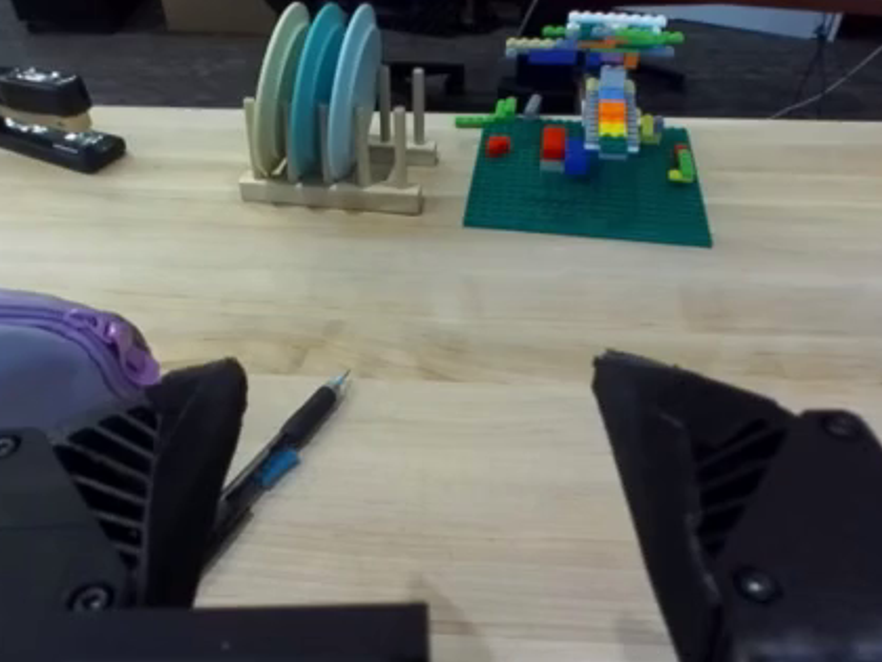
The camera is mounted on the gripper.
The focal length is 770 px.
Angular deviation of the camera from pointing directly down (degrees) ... 49
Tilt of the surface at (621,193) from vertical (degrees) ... 89
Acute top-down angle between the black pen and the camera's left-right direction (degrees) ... 61
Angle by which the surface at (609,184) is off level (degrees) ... 1
